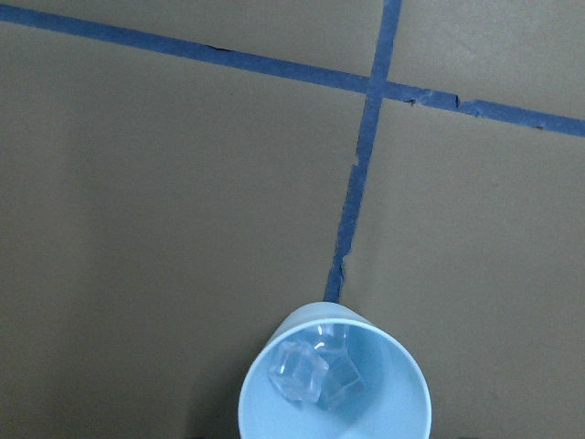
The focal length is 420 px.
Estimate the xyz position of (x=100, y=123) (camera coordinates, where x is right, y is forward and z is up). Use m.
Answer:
(-0.114, 0.250, 0.056)

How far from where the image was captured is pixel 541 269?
0.247m

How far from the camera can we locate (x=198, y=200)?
0.818 ft

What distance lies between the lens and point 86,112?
250 mm

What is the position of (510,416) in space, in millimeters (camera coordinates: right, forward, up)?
(128, 248, -117)

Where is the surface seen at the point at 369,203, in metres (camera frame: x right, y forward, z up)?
(0.045, 0.248, 0.009)

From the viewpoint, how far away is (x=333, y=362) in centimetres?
24.3

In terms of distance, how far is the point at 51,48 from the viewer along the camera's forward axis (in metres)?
0.249

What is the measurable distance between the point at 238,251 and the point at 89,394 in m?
0.123

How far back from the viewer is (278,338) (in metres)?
0.169

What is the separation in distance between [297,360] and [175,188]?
122 millimetres

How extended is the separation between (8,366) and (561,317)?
329mm

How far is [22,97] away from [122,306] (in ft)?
0.453

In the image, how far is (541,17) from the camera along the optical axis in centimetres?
24.5

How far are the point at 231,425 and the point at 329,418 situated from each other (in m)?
0.062

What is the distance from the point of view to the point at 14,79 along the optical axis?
25.0 centimetres

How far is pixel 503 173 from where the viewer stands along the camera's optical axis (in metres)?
0.247

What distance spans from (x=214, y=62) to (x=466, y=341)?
22.1cm
